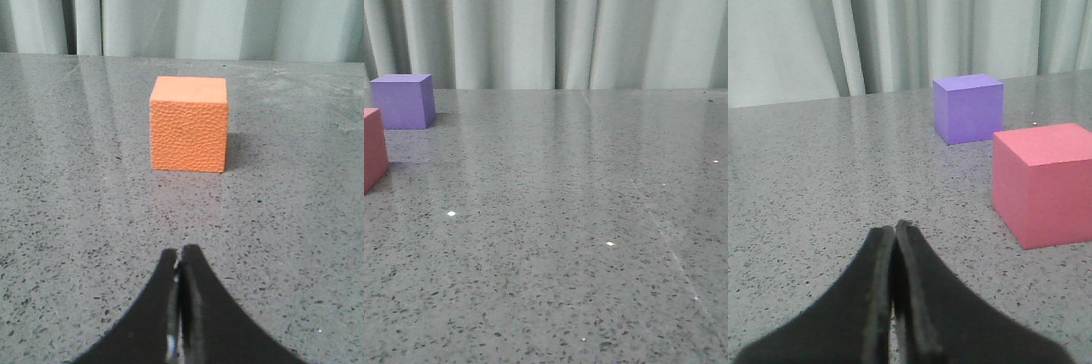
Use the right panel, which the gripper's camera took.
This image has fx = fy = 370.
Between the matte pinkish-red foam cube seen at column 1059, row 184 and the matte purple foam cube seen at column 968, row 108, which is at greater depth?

the matte purple foam cube

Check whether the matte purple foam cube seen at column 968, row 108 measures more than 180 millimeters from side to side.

no

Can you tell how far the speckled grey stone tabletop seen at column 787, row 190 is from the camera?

0.336 meters

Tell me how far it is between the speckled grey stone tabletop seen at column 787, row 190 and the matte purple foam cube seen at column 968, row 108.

0.199 meters

